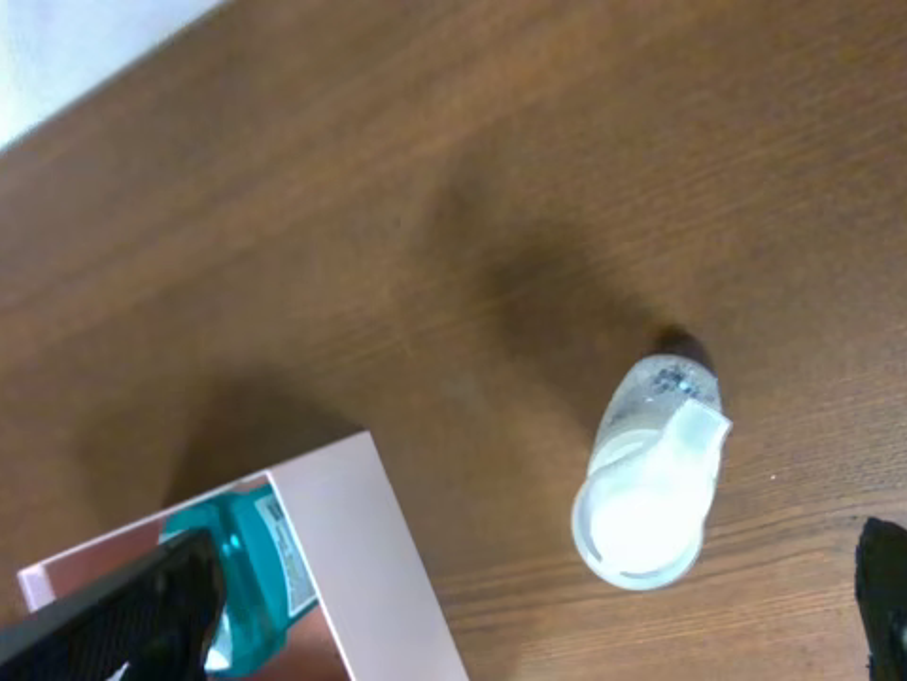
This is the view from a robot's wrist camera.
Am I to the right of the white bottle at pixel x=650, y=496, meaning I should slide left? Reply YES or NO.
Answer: NO
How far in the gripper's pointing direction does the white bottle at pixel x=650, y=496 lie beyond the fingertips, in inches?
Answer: 2.4
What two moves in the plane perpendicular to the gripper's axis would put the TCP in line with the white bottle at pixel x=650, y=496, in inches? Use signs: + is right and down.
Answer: 1.4, 1.4
